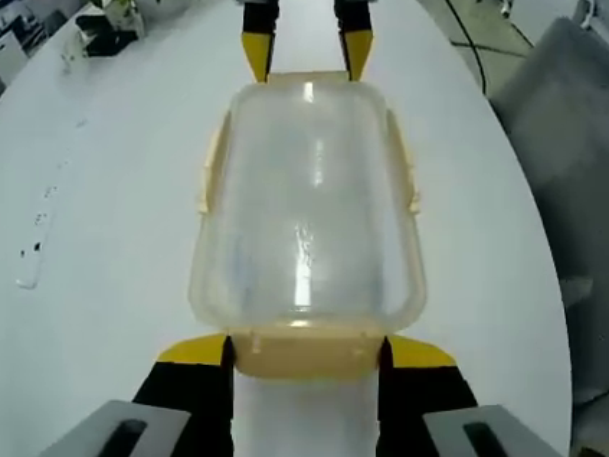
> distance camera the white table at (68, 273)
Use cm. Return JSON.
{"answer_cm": 26.0}
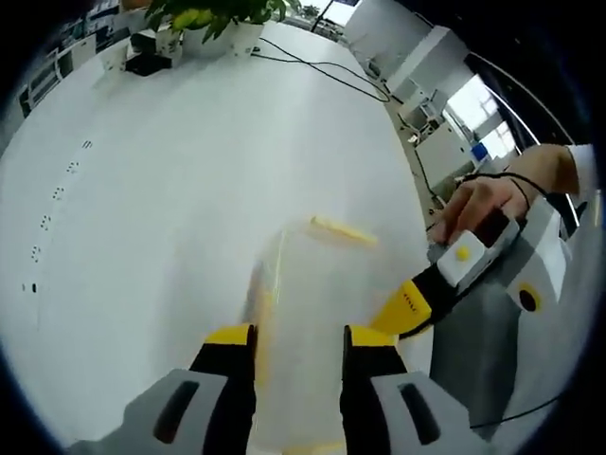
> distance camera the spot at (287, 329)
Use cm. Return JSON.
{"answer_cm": 17.9}
